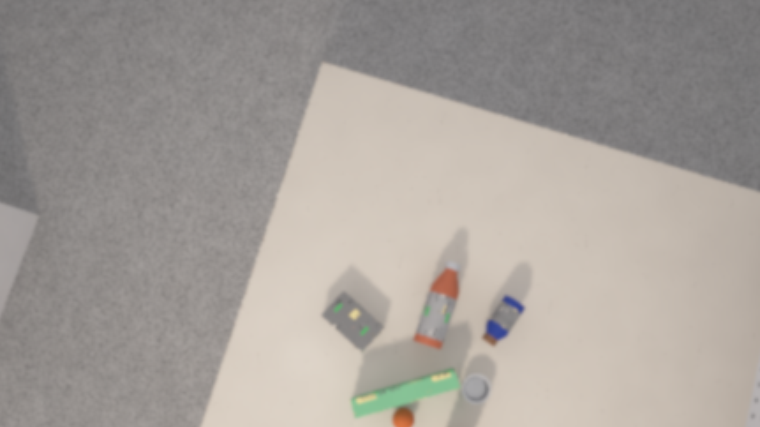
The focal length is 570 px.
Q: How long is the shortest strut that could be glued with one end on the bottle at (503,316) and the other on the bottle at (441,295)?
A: 6.8 cm
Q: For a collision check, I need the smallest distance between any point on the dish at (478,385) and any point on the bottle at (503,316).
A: 5.8 cm
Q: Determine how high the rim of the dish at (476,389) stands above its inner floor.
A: 2.0 cm
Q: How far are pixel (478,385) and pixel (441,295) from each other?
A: 19.4 cm
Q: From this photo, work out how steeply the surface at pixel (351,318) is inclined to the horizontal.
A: 0 degrees
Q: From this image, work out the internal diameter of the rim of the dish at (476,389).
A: 4.7 cm
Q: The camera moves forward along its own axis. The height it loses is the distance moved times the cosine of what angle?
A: 12 degrees
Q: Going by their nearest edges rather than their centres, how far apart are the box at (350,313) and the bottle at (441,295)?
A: 6.0 cm
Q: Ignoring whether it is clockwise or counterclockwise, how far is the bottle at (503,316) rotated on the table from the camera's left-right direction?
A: 54 degrees
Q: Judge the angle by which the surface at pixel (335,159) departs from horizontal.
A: 0 degrees
